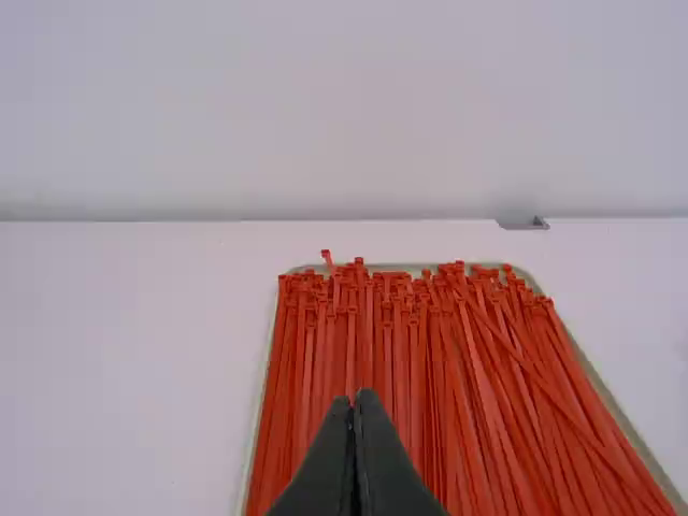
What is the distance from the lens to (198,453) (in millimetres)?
278

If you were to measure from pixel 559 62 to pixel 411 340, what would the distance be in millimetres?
393

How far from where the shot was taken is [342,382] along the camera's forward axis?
32.0 centimetres

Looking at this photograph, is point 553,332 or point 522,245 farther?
point 522,245

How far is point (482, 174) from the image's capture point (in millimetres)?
569

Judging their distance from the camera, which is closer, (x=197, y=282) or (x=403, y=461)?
(x=403, y=461)

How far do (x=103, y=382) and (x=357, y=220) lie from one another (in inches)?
13.72

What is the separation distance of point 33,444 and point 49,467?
0.026m

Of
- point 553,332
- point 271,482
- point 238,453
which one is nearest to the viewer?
point 271,482

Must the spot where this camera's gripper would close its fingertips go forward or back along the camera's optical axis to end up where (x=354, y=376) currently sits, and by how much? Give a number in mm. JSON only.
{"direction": "forward", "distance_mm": 227}

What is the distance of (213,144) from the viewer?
531mm

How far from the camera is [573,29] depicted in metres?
0.483

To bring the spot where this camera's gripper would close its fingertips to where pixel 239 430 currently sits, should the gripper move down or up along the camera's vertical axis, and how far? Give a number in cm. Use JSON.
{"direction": "down", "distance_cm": 8.3}

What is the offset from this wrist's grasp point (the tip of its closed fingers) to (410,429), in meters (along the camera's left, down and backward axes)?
(-0.039, 0.081, -0.193)

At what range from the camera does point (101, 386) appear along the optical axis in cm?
32.3

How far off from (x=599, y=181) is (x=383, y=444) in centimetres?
63.0

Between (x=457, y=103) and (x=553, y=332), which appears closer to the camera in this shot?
(x=553, y=332)

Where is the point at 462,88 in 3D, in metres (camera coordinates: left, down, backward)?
(-0.134, -0.212, -0.511)

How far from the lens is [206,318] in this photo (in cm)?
39.2

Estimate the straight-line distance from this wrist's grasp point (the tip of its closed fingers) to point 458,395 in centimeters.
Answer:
23.7

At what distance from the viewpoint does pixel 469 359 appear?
339 millimetres

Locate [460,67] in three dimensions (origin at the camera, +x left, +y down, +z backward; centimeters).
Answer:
(-12.8, -23.3, -49.8)

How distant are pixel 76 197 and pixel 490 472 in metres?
0.587

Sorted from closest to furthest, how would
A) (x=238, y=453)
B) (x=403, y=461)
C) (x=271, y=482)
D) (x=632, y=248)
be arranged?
1. (x=403, y=461)
2. (x=271, y=482)
3. (x=238, y=453)
4. (x=632, y=248)

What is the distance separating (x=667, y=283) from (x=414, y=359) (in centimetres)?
31.9

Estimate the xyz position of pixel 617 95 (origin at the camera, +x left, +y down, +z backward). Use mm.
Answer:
(-333, -210, -523)

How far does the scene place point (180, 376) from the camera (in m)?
0.333
